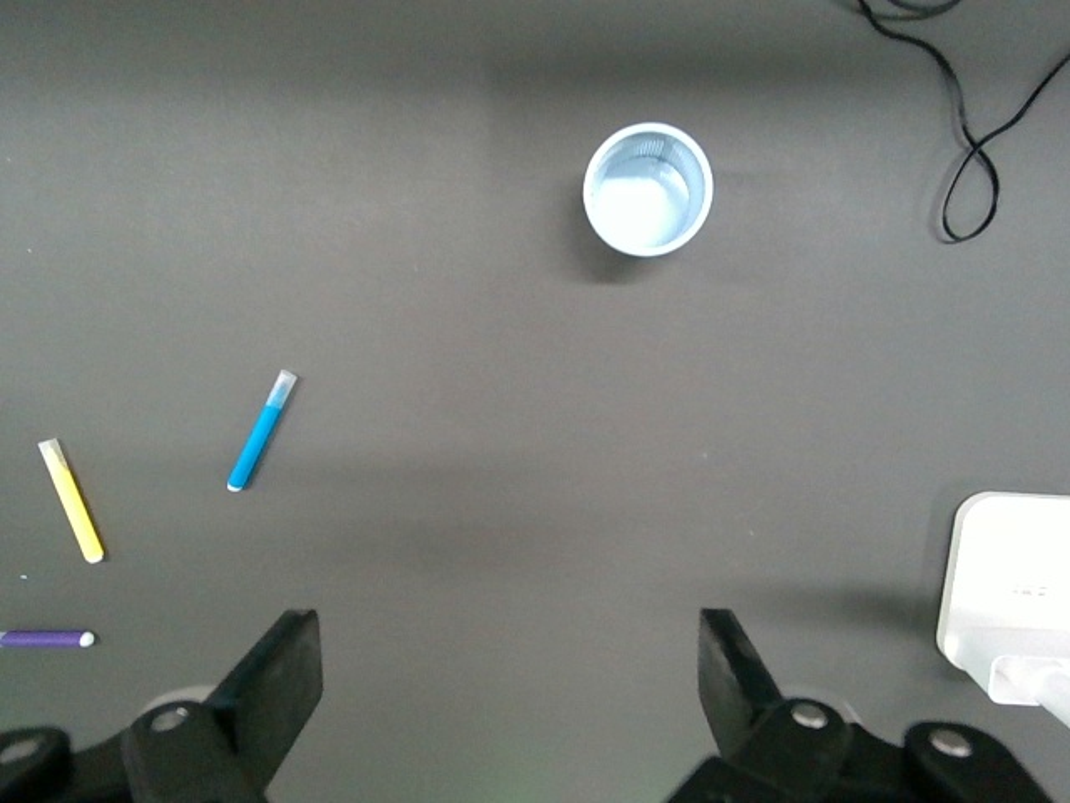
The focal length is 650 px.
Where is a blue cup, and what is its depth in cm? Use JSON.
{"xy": [647, 189], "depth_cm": 54.3}
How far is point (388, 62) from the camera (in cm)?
54.8
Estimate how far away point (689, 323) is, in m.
0.57
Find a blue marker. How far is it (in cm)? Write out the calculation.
Pixel: (263, 430)
Edges: (233, 491), (290, 371)
Apparent span = √((290 - 233)² + (491 - 371)²) = 133 px
Actual span ≈ 13.4 cm
Depth = focal length × actual span / apparent span = 650 × 13.4 / 133 = 65.5 cm
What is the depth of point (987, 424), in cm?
56.1
